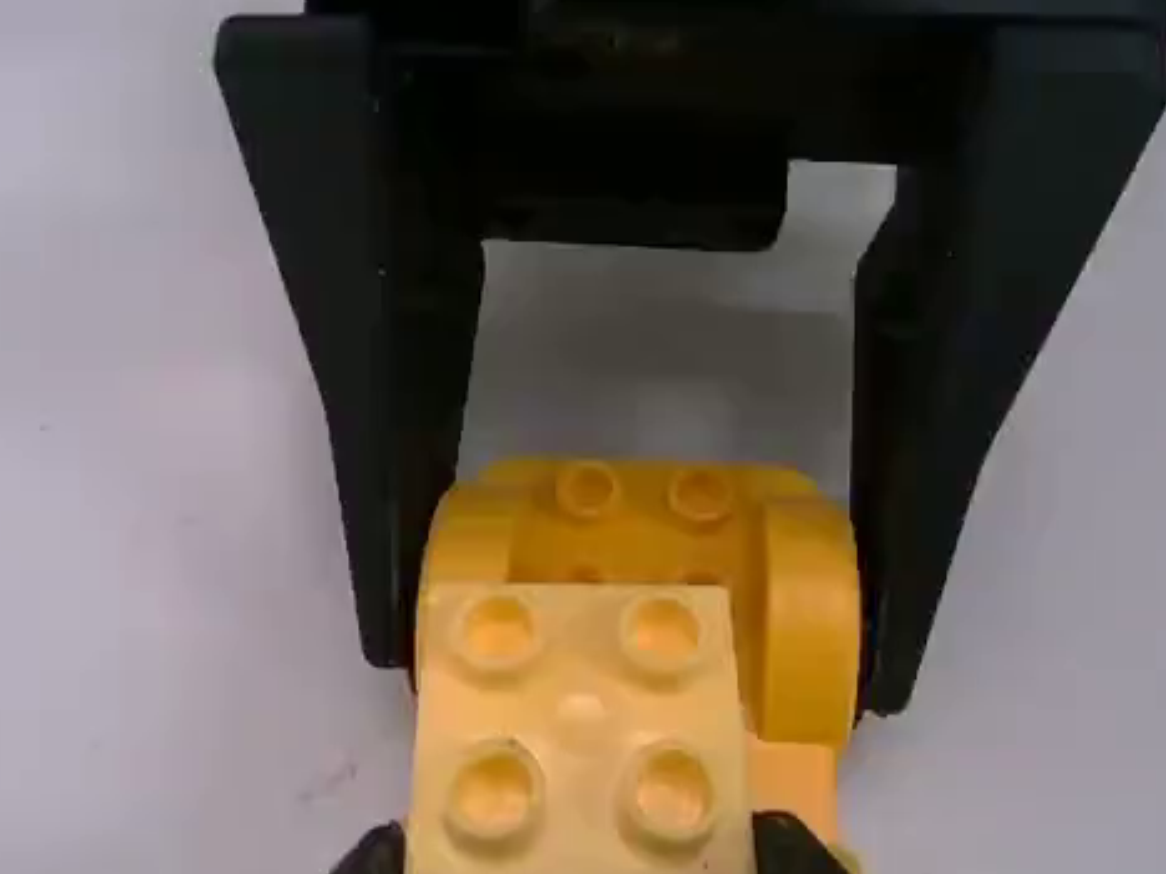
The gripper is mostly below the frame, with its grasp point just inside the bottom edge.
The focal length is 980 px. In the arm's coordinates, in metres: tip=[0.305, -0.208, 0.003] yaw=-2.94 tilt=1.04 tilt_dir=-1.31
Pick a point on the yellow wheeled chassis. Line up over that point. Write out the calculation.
Yellow wheeled chassis: pixel (639, 539)
Spot straight below the gripper: (584, 872)
Gap right in the picture ≈ 0.006 m
Gap up in the picture ≈ 0.045 m
Picture right, in the arm's axes = (cos(yaw), sin(yaw)) = (cos(-2.94), sin(-2.94)) = (-0.980, -0.200)
Picture up, in the arm's axes = (-sin(yaw), cos(yaw)) = (0.200, -0.980)
Move = gap right × picture right + gap up × picture up = 0.006 × (-0.980, -0.200) + 0.045 × (0.200, -0.980) = (0.003, -0.045) m
Goal = tip + move = (0.305, -0.208) + (0.003, -0.045) = (0.308, -0.253) m
Distance to move = √(0.003² + (-0.045)²) = 0.045 m
Lined up before the move (within 0.02 m)? 0.045 ≥ 0.02, so no
